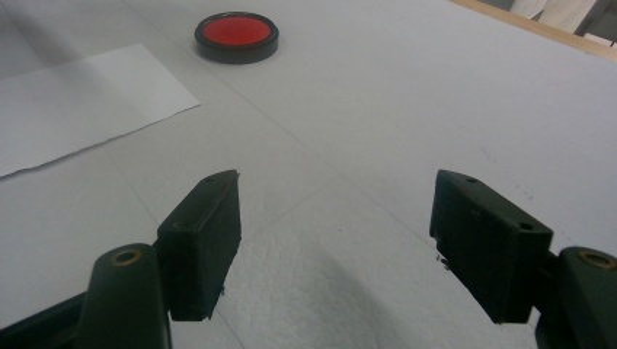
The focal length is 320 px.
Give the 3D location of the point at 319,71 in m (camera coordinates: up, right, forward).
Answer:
(0.081, 0.009, 0.250)

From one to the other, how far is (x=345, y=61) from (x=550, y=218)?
0.591ft

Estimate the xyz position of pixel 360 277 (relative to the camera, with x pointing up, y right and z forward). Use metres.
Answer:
(-0.046, 0.023, 0.140)

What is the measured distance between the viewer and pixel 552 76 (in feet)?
0.873

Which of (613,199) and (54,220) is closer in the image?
(54,220)

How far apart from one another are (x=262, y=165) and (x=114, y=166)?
0.081 meters

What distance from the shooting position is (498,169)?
18.9 centimetres

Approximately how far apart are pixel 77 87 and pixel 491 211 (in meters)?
0.259

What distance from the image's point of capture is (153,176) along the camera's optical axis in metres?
0.171

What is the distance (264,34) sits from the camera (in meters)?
0.260

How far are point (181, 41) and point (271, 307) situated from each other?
238mm

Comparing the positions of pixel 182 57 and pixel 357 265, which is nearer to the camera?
pixel 357 265

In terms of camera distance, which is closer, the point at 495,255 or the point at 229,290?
the point at 495,255

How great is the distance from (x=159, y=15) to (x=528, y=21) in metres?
0.420

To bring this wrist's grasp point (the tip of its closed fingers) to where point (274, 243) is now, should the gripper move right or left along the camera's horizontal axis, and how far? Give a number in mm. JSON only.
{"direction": "left", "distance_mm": 25}

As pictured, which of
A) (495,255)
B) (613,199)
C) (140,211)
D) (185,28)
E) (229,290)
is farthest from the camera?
(185,28)

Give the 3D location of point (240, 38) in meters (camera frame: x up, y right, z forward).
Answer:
(0.109, -0.054, 0.254)

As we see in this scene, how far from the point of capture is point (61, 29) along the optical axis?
0.271 m

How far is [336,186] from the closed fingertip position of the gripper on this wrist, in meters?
0.061

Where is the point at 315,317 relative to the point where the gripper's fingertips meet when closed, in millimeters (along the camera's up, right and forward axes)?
(-51, -6, 15)

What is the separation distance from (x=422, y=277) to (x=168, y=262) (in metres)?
0.113

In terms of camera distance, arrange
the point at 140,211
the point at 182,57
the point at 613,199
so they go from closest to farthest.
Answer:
the point at 140,211 → the point at 613,199 → the point at 182,57

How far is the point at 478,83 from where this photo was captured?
0.252 meters

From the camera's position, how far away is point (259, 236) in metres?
0.150

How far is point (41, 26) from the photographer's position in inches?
10.67

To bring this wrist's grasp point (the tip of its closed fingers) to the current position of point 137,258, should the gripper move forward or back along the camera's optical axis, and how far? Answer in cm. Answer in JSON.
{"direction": "back", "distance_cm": 4.8}

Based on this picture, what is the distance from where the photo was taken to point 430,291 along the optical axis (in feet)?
0.450
